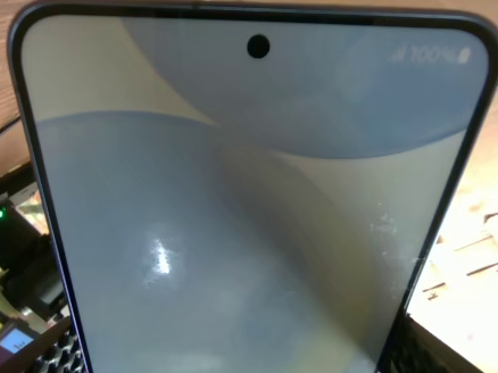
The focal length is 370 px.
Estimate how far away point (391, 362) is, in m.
0.086
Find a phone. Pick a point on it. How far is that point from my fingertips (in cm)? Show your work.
Where the fingertips would meet: at (221, 336), depth ≈ 9.5 cm
Phone: at (252, 131), depth ≈ 6.4 cm
Forward = object depth - fingertip depth = 6.4 - 9.5 = -3.1 cm
Right of the fingertips ≈ 0.6 cm
Down from the fingertips ≈ -4.6 cm
Total distance = √(forward² + right² + down²) = √((-3.1)² + 0.6² + (-4.6)²) = 5.6 cm
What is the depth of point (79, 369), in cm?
8.7
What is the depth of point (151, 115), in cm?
6.3
